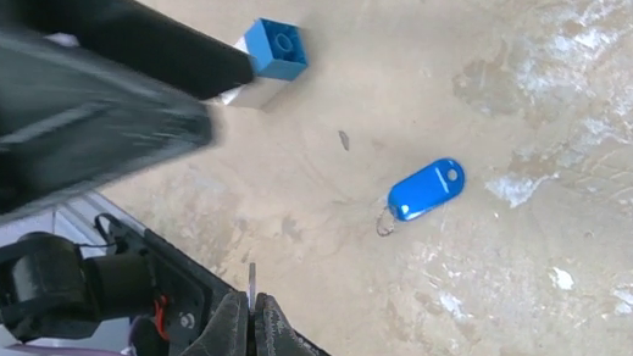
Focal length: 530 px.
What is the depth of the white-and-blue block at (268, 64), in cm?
36.7
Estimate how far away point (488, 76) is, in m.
0.258
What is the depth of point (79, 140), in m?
0.170
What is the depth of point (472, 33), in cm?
26.3
